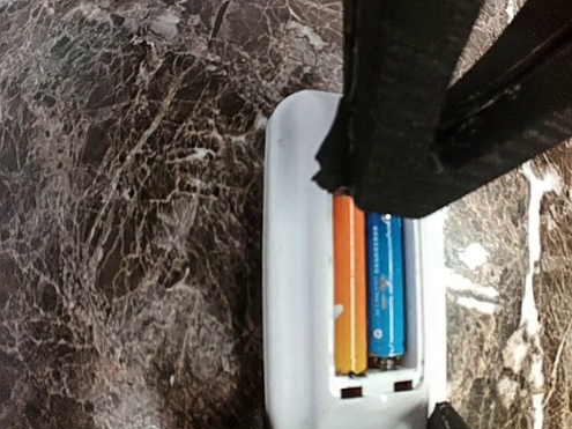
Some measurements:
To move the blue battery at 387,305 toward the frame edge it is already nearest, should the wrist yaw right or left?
left

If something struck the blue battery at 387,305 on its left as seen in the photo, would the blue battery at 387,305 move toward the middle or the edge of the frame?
the edge

